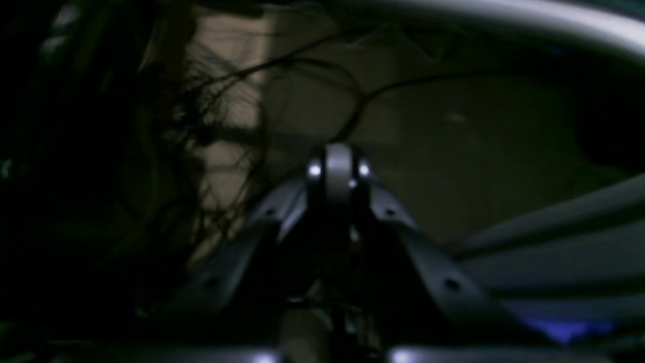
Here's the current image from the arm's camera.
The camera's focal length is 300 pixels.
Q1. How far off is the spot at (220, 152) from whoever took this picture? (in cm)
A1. roughly 88.7 cm

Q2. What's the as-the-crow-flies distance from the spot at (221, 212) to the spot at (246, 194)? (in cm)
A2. roughly 8.5 cm

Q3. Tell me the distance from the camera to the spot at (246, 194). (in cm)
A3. roughly 86.9 cm

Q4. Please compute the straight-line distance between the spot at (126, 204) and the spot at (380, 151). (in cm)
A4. roughly 72.2 cm

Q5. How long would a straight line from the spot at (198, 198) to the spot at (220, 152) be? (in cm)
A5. roughly 14.6 cm

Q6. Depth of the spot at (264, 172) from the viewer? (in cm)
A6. roughly 88.8 cm

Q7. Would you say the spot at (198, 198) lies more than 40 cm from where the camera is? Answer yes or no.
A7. yes

